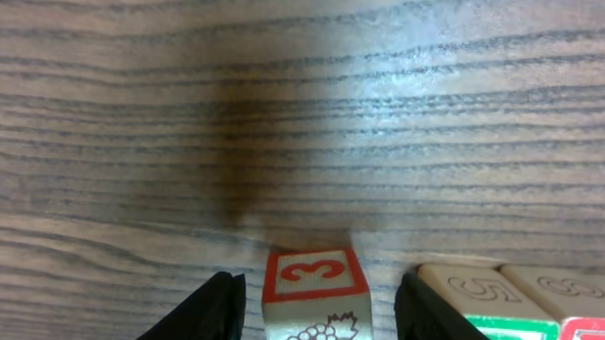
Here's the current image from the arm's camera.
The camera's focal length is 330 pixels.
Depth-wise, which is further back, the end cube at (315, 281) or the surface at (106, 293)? surface at (106, 293)
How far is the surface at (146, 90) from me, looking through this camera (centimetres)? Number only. 10.6
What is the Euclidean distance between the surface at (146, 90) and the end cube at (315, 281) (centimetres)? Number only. 7.9
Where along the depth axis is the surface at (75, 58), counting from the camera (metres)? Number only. 0.104
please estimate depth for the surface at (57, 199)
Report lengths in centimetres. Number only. 11.3
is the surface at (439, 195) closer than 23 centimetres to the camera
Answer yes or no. yes
